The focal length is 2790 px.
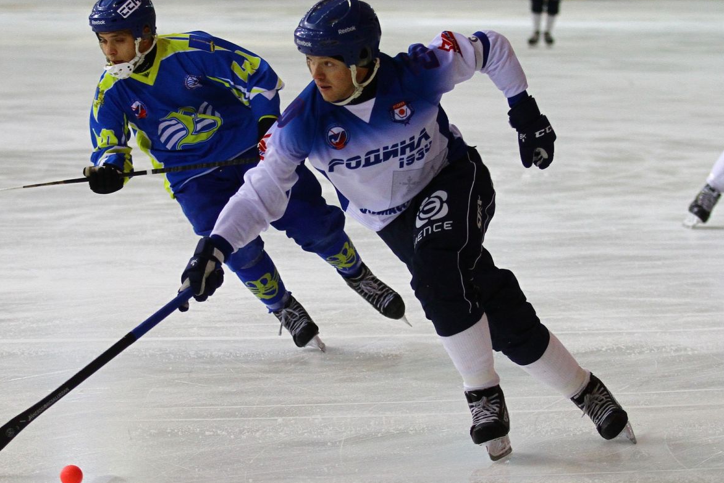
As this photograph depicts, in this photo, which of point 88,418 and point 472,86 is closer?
point 88,418

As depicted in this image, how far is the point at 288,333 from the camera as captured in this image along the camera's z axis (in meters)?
8.80

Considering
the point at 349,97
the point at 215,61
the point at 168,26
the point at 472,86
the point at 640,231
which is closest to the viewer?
the point at 349,97

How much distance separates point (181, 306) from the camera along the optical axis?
6.54m

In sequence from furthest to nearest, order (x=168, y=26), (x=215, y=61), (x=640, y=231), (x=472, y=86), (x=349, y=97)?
(x=168, y=26)
(x=472, y=86)
(x=640, y=231)
(x=215, y=61)
(x=349, y=97)

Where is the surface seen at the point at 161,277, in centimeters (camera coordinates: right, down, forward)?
(-74, 13, 1030)

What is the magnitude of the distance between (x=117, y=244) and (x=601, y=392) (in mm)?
4811

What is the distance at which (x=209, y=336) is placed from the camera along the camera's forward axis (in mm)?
8828

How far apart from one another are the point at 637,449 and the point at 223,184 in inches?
96.8

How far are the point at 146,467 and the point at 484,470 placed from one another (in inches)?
30.7

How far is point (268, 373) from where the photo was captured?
26.3ft

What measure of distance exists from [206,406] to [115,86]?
4.37 feet

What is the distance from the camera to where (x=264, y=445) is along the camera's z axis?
676cm

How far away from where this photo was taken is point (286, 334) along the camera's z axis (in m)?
8.83

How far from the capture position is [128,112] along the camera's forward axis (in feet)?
27.6

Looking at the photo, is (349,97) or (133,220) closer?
(349,97)

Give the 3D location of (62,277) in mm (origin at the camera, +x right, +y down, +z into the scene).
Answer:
(-1104, 131, 10255)

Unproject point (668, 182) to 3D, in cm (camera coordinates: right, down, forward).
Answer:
(155, -30, 1413)

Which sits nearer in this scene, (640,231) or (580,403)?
(580,403)

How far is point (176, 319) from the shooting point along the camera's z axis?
9.20 meters

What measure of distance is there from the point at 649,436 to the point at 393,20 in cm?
2822

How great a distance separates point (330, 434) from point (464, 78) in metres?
0.95

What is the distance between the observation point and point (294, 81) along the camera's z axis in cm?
2271
